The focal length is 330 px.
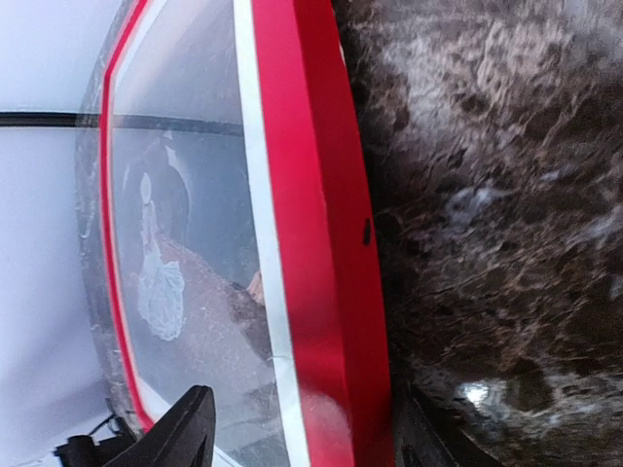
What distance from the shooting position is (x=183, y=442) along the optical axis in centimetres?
6.9

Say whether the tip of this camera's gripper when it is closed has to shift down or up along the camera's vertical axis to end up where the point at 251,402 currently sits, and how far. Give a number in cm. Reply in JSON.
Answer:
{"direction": "down", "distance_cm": 3.0}

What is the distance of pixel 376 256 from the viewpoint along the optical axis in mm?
89

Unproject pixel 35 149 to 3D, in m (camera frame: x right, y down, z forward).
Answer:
(-0.675, -0.214, 0.636)

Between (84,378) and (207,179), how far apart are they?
2.515 feet

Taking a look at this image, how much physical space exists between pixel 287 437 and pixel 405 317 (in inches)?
3.15

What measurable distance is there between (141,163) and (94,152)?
0.986 ft

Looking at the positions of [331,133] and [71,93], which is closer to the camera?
[331,133]

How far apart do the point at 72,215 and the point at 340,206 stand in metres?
0.837

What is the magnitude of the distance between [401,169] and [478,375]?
67 millimetres

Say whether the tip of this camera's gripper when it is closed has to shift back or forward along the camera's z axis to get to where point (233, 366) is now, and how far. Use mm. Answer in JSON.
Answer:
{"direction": "forward", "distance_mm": 62}

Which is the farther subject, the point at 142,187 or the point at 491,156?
the point at 142,187

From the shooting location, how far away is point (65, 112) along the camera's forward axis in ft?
2.191

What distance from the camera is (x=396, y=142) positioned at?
98 mm

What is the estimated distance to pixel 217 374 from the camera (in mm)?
170

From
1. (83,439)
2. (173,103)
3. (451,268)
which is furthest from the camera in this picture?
(83,439)

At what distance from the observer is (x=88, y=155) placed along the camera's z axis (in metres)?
0.503

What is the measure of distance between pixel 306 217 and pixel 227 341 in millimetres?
101

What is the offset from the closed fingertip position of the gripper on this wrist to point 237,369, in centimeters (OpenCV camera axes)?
(-3.3, 1.5, 6.0)

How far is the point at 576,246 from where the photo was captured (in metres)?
0.063

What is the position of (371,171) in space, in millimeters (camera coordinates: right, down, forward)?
(22, -20, 106)

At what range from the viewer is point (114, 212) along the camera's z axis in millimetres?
305

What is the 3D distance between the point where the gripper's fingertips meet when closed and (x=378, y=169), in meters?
0.077

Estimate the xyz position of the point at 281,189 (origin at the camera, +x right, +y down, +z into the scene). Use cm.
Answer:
(-0.6, -1.2, 9.1)

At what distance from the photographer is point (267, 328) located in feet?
0.430

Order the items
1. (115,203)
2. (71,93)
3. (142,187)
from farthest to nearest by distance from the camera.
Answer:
(71,93), (115,203), (142,187)
